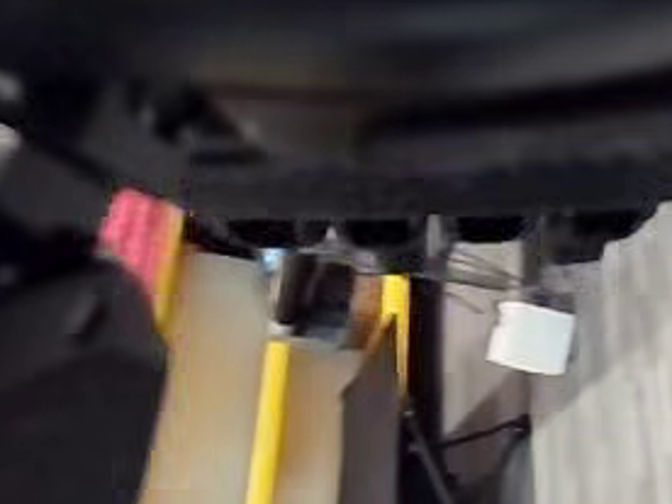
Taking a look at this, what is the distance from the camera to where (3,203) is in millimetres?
53

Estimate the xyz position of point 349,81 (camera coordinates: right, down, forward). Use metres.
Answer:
(0.001, -0.011, 0.050)

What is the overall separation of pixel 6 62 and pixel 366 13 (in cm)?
2.3

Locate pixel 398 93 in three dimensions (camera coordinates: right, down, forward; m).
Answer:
(0.004, -0.010, 0.050)

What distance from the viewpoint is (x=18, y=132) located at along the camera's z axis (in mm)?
54

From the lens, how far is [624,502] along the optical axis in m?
1.284

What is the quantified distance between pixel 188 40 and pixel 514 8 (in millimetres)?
20

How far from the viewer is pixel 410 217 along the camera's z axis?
7.6cm

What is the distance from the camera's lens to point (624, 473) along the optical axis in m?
1.307

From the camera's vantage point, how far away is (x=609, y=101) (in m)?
0.051

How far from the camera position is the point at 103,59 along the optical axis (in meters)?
0.050

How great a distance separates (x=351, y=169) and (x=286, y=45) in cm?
1.3

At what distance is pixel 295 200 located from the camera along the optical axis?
2.56 inches

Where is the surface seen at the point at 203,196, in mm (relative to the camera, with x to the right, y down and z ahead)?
(-11, -4, 62)

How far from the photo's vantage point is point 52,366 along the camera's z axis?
54mm
